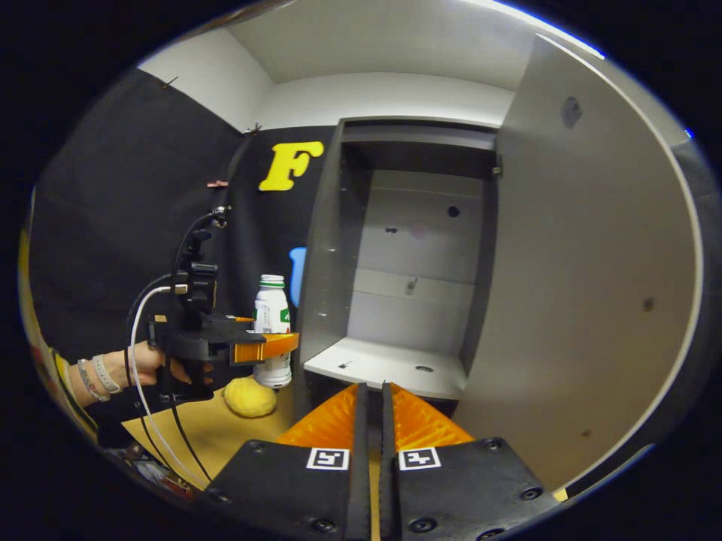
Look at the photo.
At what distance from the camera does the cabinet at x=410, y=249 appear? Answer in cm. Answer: 66.0
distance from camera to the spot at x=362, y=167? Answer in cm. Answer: 61.5
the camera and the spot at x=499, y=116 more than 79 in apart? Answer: Nope
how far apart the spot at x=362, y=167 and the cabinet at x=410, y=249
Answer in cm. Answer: 29.5
